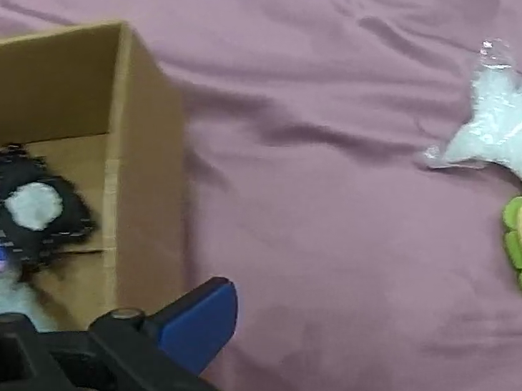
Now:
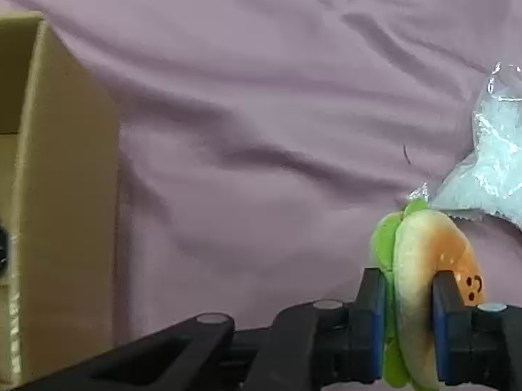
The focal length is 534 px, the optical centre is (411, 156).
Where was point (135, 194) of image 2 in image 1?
[199, 172]
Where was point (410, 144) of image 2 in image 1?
[421, 115]
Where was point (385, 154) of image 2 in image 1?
[401, 124]
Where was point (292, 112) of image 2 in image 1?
[322, 97]
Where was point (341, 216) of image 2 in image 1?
[368, 176]
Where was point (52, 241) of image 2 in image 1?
[138, 185]
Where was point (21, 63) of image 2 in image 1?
[106, 65]
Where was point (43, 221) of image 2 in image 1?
[132, 168]
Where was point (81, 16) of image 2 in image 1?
[144, 40]
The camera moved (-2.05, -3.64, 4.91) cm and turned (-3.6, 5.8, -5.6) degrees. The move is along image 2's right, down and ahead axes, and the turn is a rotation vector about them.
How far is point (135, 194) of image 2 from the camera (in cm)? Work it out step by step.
Match in image 1: (199, 172)
Lens distortion: too large to triangulate
Depth ≈ 20.5 cm
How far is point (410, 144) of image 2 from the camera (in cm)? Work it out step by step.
Match in image 1: (421, 115)
Lens distortion: small
Without the rotation = (421, 115) rotated by (3.6, -5.8, 5.6) degrees = (372, 79)
Shift in y = 79 − 144 = -65 px
Pixels from centre = 79 − 156 = -77 px
Depth = (focal length × move down − pixels from centre × move ahead) ÷ shift = (534 × (-3.64) − (-77) × 4.91) ÷ (-65) = (-1943.76 − (-378.07)) ÷ (-65) = -1565.69 ÷ (-65) = 24.1 cm
